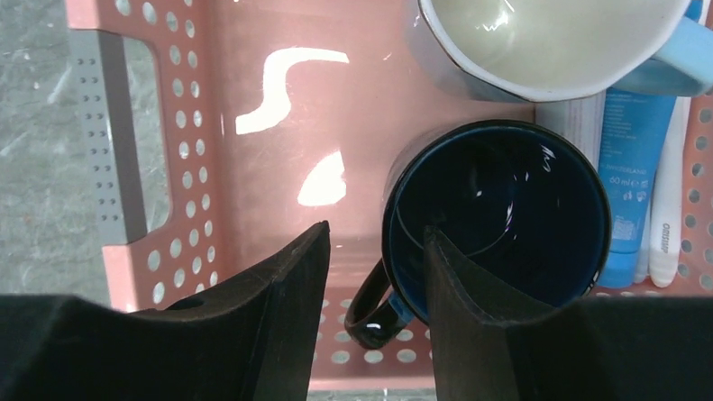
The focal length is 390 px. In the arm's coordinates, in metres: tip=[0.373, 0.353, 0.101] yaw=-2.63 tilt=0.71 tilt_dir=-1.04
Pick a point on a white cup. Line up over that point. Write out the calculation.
White cup: at (537, 35)
Where the gripper would land: (383, 191)
Error right in the picture ≈ 0.078 m
Error up in the picture ≈ 0.082 m
Picture right, in the arm's axes = (cos(yaw), sin(yaw)) = (cos(-2.63), sin(-2.63)) = (-0.872, -0.490)
Picture up, in the arm's axes = (-sin(yaw), cos(yaw)) = (0.490, -0.872)
Move = error right · picture right + error up · picture up = 0.078 · (-0.872, -0.490) + 0.082 · (0.490, -0.872) = (-0.028, -0.110) m
New position = tip + move = (0.373, 0.353) + (-0.028, -0.110) = (0.345, 0.243) m
Distance to move = √((-0.028)² + (-0.110)²) = 0.114 m
Lined up already (within 0.02 m)? 0.114 ≥ 0.02, so no
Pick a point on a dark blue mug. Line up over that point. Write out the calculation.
Dark blue mug: at (500, 184)
Where the gripper would land: (383, 191)
Error right in the picture ≈ 0.066 m
Error up in the picture ≈ 0.007 m
Picture right, in the arm's axes = (cos(yaw), sin(yaw)) = (cos(-2.63), sin(-2.63)) = (-0.872, -0.490)
Picture up, in the arm's axes = (-sin(yaw), cos(yaw)) = (0.490, -0.872)
Move = error right · picture right + error up · picture up = 0.066 · (-0.872, -0.490) + 0.007 · (0.490, -0.872) = (-0.054, -0.038) m
New position = tip + move = (0.373, 0.353) + (-0.054, -0.038) = (0.319, 0.315) m
Distance to move = √((-0.054)² + (-0.038)²) = 0.066 m
Lined up already (within 0.02 m)? 0.066 ≥ 0.02, so no
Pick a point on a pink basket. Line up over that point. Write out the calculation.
Pink basket: at (285, 149)
Where the gripper would land: (383, 191)
Error right in the picture ≈ -0.056 m
Error up in the picture ≈ 0.026 m
Picture right, in the arm's axes = (cos(yaw), sin(yaw)) = (cos(-2.63), sin(-2.63)) = (-0.872, -0.490)
Picture up, in the arm's axes = (-sin(yaw), cos(yaw)) = (0.490, -0.872)
Move = error right · picture right + error up · picture up = -0.056 · (-0.872, -0.490) + 0.026 · (0.490, -0.872) = (0.062, 0.005) m
New position = tip + move = (0.373, 0.353) + (0.062, 0.005) = (0.435, 0.358) m
Distance to move = √(0.062² + 0.005²) = 0.062 m
Lined up already (within 0.02 m)? 0.062 ≥ 0.02, so no
